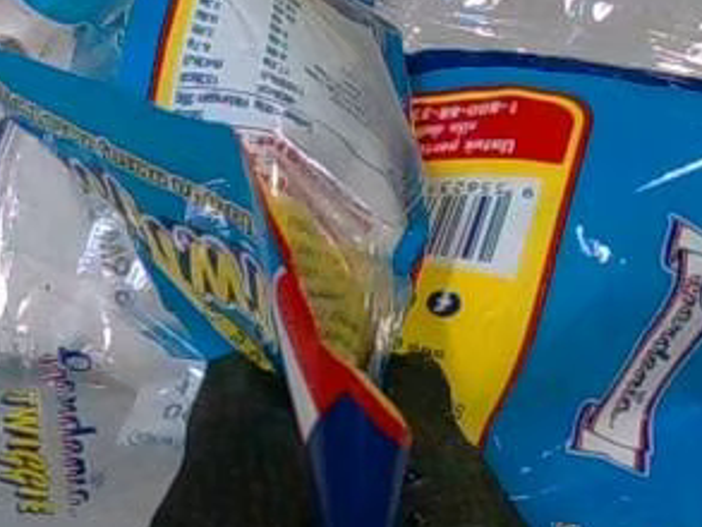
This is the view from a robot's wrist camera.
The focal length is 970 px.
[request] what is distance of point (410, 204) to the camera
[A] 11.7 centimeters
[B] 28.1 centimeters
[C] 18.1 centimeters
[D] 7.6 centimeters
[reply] A
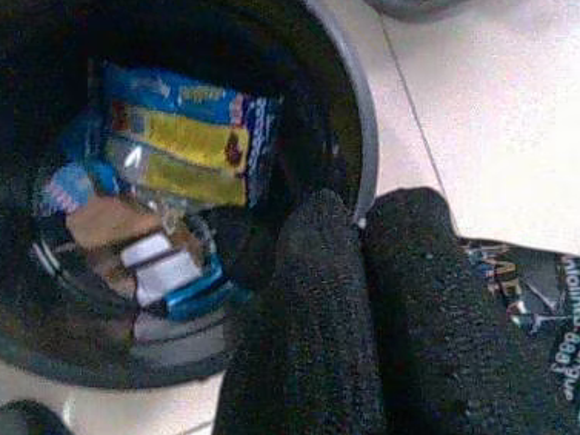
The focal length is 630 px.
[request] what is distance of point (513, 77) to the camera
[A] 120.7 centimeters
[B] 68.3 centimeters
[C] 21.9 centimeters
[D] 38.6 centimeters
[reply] B
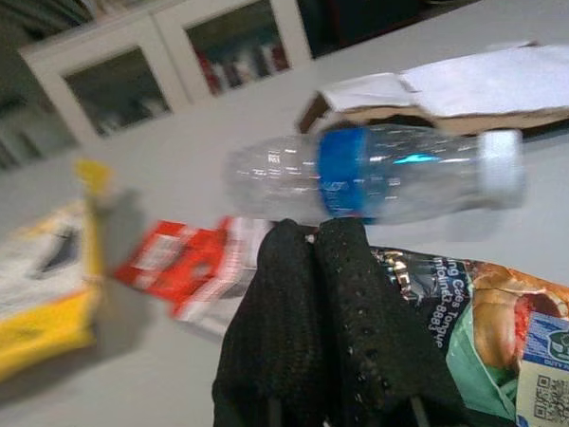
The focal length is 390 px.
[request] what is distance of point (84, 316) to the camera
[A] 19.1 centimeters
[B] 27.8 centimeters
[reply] A
